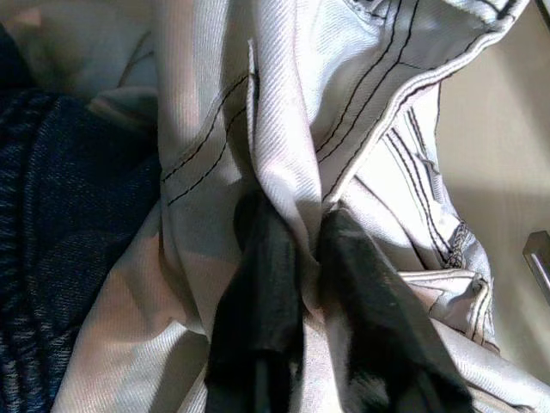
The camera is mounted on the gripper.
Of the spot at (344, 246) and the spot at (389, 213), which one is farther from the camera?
the spot at (389, 213)

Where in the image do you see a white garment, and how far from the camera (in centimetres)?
(284, 129), 7.6 cm

